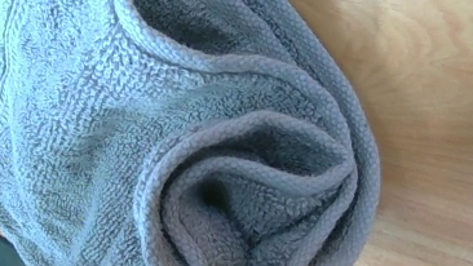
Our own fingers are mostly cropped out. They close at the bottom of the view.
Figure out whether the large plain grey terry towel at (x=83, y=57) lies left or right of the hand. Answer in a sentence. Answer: For the large plain grey terry towel, it's left.
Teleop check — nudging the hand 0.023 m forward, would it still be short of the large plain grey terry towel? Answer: Yes
